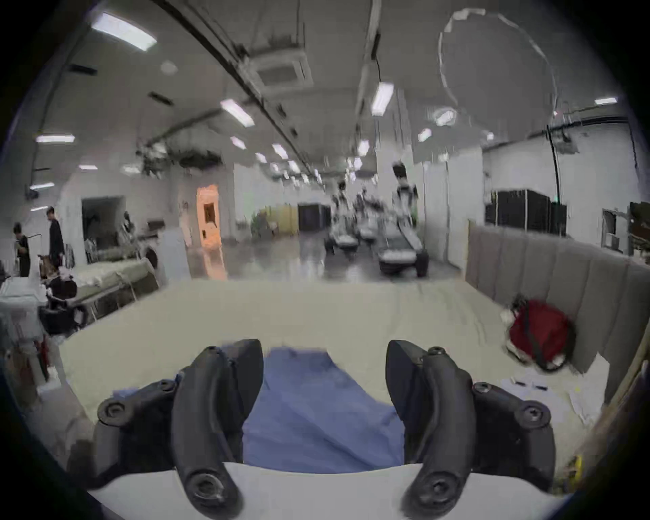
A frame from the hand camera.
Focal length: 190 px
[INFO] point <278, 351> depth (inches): 19.9
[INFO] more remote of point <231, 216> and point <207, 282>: point <231, 216>
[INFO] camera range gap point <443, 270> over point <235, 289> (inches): 62.4
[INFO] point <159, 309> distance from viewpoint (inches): 28.8
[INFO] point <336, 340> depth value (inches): 23.0
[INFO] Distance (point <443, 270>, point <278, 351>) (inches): 113.8
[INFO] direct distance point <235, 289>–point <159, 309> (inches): 18.0
